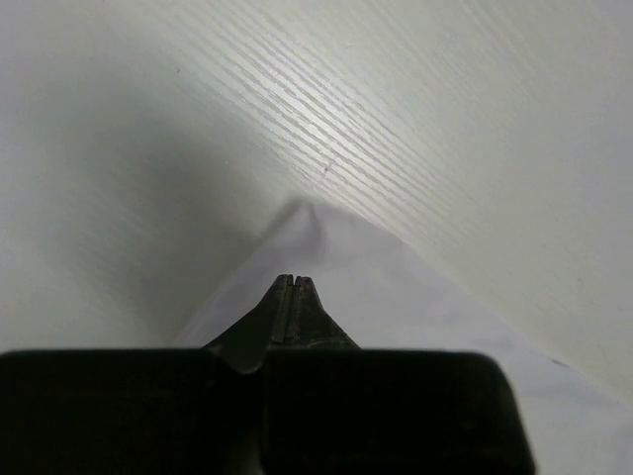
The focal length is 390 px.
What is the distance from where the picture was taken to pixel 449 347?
0.715ft

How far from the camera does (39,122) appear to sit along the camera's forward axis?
0.155 meters

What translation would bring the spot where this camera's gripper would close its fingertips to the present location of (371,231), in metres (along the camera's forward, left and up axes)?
(0.042, -0.036, 0.022)

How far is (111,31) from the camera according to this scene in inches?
5.94

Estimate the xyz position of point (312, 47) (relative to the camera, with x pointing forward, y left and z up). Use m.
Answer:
(0.164, -0.001, 0.083)

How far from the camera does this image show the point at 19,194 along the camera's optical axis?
0.161 metres

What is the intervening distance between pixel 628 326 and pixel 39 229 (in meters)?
0.326

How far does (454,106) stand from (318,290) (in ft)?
0.358

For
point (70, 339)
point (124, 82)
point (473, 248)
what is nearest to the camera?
point (124, 82)

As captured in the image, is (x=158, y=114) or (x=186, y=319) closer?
(x=158, y=114)

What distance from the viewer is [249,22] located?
158 millimetres

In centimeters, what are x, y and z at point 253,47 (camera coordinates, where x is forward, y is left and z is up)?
(16.1, 2.3, 8.1)

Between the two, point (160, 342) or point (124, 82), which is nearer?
point (124, 82)

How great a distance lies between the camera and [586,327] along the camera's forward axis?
23.1 cm

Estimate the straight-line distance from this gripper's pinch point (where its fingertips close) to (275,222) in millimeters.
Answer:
43

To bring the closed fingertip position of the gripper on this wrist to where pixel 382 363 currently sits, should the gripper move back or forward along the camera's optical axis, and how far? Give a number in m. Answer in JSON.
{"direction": "back", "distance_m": 0.115}

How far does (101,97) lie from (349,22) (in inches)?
4.24

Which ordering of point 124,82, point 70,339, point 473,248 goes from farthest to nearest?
point 473,248, point 70,339, point 124,82

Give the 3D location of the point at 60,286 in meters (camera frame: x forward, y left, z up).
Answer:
(0.174, 0.112, -0.020)

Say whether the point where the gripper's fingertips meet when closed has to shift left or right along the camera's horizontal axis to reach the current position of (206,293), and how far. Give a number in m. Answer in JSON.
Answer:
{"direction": "left", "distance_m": 0.044}

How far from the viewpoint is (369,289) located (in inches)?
7.87

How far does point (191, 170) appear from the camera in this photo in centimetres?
17.0

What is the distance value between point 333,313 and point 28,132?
157 millimetres

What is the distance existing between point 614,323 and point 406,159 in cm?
17.3

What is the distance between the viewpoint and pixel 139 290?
181mm

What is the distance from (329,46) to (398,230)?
0.296ft

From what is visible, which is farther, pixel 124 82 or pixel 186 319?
pixel 186 319
